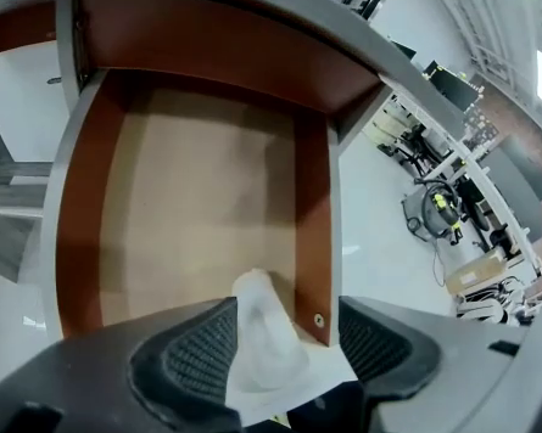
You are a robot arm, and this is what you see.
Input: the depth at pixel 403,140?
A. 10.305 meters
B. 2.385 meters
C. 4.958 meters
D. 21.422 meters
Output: B
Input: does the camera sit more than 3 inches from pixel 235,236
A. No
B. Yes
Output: B
